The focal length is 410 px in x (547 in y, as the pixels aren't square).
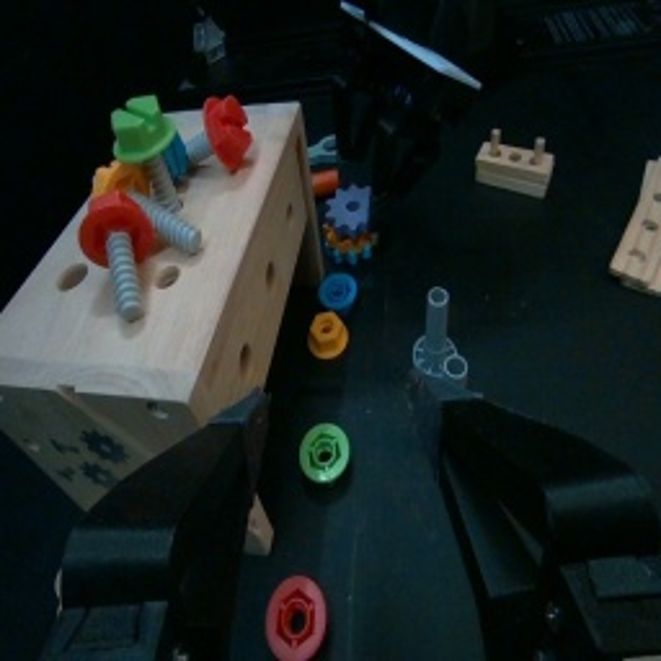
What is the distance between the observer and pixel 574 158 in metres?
0.392

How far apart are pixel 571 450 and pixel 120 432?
16.9 centimetres

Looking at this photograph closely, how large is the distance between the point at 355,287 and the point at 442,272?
0.074m

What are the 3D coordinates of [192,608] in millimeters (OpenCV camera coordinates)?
(-26, 39, 76)

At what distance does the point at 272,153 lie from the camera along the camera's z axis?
0.237 meters

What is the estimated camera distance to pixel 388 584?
0.219 metres

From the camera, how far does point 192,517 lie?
0.067 meters

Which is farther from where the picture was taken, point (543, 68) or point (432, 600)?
point (543, 68)

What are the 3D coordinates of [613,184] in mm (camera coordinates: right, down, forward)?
(255, -102, 364)

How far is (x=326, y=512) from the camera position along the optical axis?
0.804ft

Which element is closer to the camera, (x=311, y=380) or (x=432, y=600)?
(x=432, y=600)

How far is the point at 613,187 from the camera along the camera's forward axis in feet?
1.190

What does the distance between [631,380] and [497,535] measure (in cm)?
23.6

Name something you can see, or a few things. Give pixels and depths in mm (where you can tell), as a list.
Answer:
- green gear [324, 458]: 261 mm
- red gear [300, 618]: 213 mm
- clear peg [435, 324]

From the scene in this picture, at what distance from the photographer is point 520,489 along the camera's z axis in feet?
0.224

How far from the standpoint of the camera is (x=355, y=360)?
0.992 ft

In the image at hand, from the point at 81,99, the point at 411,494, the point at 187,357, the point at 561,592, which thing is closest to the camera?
the point at 561,592
